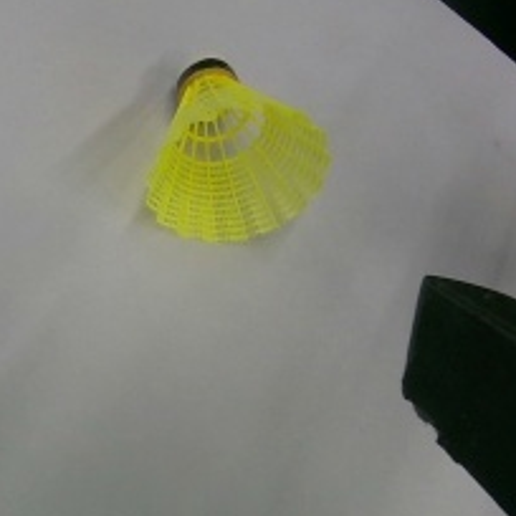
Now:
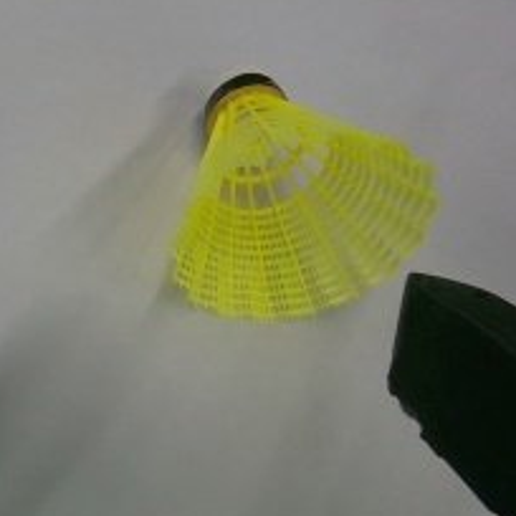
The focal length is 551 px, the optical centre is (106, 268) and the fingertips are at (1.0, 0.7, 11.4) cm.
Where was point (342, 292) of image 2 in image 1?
[268, 224]
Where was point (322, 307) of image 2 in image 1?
[252, 234]
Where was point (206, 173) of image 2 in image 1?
[174, 132]
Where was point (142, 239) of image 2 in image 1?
[124, 177]
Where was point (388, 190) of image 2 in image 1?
[301, 149]
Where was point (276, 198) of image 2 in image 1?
[226, 154]
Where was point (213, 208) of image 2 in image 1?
[178, 159]
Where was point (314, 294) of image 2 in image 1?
[248, 225]
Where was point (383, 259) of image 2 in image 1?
[296, 200]
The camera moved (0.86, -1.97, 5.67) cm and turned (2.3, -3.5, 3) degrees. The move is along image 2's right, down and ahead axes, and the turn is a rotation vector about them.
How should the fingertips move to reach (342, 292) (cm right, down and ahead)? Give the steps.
Match in image 1: (268, 224)
Lens distortion: small
With the camera's turn undone = (268, 224) rotated by (-2.3, 3.5, -3) degrees = (303, 236)
Parallax in y = 236 - 292 = -56 px
Pixels from centre = 236 - 268 = -32 px
Depth = (focal length · move down - pixels from centre · move ahead) / parallax = (551 · (-1.97) - (-32) · 5.67) / (-56) = (-1085.47 - (-181.44)) / (-56) = -904.03 / (-56) = 16.1 cm
Right of the camera = (x - centre x) · depth / focal length = (342 - 106) · 16.1 / 551 = 6.9 cm
Down from the camera = (y - centre y) · depth / focal length = (292 - 268) · 16.1 / 551 = 0.7 cm
From the fingertips = (right, down, depth) - fingertips = (6.9, 0.7, 16.1) - (1.0, 0.7, 11.4) = (5.9, 0.0, 4.7) cm
Between the fingers? no
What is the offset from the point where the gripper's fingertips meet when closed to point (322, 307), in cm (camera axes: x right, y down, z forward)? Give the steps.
Match in image 1: (252, 234)
Lens distortion: small
With the camera's turn undone = (252, 234) rotated by (-2.3, 3.5, -3) degrees = (287, 247)
Parallax in y = 247 - 307 = -60 px
Pixels from centre = 247 - 268 = -21 px
Depth = (focal length · move down - pixels from centre · move ahead) / parallax = (551 · (-1.97) - (-21) · 5.67) / (-60) = (-1085.47 - (-119.07)) / (-60) = -966.4 / (-60) = 16.1 cm
Right of the camera = (x - centre x) · depth / focal length = (322 - 106) · 16.1 / 551 = 6.3 cm
Down from the camera = (y - centre y) · depth / focal length = (307 - 268) · 16.1 / 551 = 1.1 cm
From the fingertips = (right, down, depth) - fingertips = (6.3, 1.1, 16.1) - (1.0, 0.7, 11.4) = (5.3, 0.4, 4.7) cm
Between the fingers? no
